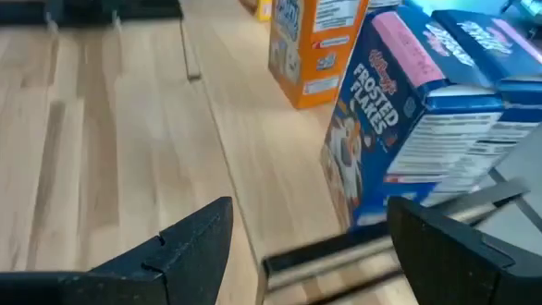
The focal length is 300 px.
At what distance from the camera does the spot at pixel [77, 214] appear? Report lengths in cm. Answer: 35.5
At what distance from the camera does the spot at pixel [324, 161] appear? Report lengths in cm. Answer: 23.1
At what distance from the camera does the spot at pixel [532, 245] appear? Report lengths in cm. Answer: 132.3
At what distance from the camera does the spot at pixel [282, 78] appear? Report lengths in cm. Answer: 28.7
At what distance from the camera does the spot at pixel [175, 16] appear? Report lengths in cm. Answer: 65.0
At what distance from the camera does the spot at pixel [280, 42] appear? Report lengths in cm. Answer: 26.9
